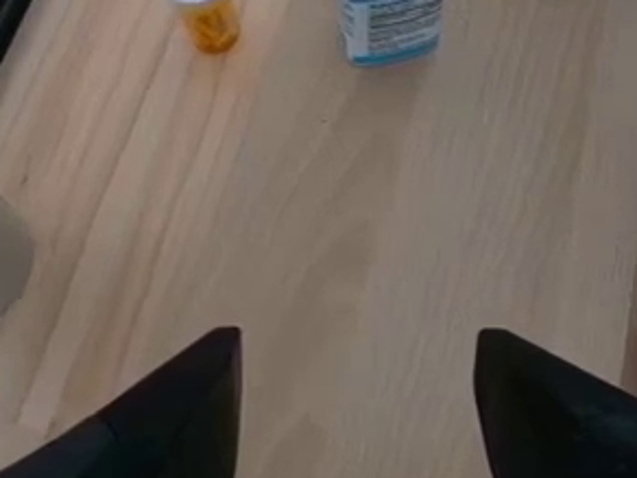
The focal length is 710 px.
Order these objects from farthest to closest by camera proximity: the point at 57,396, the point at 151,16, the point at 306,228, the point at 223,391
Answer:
the point at 151,16, the point at 57,396, the point at 306,228, the point at 223,391

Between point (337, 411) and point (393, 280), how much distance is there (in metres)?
0.064

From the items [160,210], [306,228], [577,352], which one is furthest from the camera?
[160,210]

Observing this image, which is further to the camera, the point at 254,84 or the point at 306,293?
the point at 254,84

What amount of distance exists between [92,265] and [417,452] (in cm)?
29.6

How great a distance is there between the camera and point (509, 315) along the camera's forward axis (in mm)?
316

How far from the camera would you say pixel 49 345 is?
1.583 feet

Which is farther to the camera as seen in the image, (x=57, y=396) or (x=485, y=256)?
(x=57, y=396)

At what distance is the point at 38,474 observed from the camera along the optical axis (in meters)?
0.062

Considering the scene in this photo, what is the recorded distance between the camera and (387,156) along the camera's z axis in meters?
0.347

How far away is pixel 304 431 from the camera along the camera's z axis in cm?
30.4

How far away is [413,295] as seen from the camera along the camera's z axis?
1.055ft

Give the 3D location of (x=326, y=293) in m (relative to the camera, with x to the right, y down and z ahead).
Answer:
(0.003, 0.025, 0.324)

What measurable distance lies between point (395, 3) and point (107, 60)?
0.315m

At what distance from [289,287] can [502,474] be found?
9.22 inches

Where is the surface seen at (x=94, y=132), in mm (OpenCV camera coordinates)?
(-172, -82, 540)

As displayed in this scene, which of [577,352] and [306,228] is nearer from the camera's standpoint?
[577,352]

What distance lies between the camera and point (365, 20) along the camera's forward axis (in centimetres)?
33.4

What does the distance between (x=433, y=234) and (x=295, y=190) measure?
69 mm

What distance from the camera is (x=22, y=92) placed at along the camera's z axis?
559 mm

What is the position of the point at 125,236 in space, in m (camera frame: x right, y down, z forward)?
(-0.139, -0.002, 0.507)

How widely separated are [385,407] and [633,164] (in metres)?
0.165

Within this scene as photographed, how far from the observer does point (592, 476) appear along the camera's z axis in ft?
0.243
